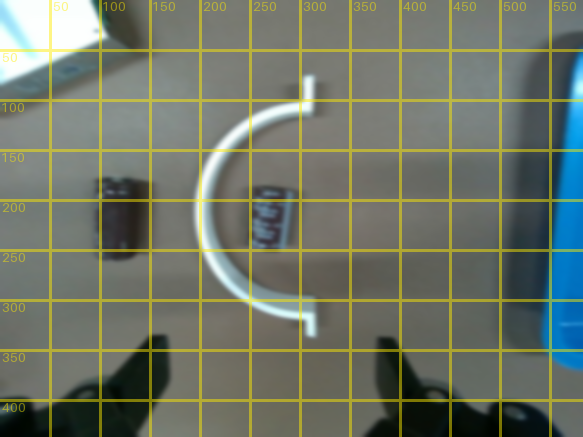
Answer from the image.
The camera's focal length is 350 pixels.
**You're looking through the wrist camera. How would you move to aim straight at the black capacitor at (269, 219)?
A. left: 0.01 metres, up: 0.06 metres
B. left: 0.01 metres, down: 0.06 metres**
A

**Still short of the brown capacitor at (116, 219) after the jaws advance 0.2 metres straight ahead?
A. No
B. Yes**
A

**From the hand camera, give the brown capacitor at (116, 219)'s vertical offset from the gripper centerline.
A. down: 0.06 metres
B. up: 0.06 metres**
B

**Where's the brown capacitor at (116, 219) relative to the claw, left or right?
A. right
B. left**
B

